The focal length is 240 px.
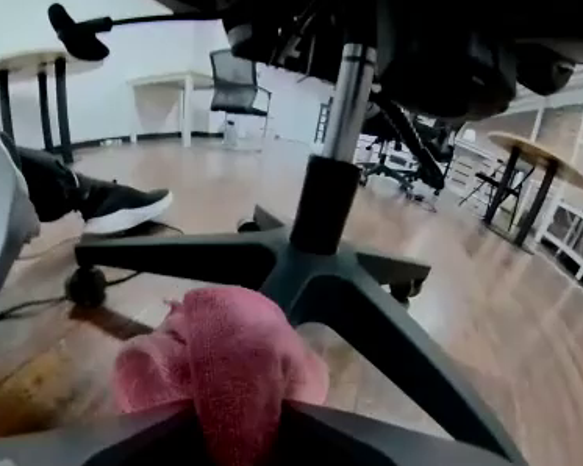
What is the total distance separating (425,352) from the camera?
0.170 m

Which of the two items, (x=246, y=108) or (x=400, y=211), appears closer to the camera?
(x=400, y=211)

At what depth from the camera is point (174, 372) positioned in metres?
0.087

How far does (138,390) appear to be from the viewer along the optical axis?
8.7cm

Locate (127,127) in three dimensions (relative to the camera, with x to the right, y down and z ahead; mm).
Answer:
(-1741, -1263, 2210)

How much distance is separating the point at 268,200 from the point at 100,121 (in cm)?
230.1

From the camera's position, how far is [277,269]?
20.6 cm

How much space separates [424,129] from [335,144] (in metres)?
1.847

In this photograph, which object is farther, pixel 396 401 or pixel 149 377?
pixel 396 401

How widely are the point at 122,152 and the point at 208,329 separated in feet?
7.035

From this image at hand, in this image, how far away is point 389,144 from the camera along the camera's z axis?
1884 mm

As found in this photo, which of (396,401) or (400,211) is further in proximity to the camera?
(400,211)

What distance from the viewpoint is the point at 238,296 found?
10.5 centimetres

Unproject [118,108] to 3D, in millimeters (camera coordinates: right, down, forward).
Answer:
(-1739, -1418, 2030)

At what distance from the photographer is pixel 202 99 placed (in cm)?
294.8

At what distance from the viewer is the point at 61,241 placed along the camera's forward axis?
0.405 metres

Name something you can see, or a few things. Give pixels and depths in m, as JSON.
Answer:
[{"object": "caster", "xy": [85, 285], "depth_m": 0.269}, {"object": "cloth", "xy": [224, 358], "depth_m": 0.082}, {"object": "chair base hub", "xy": [310, 279], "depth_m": 0.202}]

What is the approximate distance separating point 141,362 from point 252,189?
0.978 metres
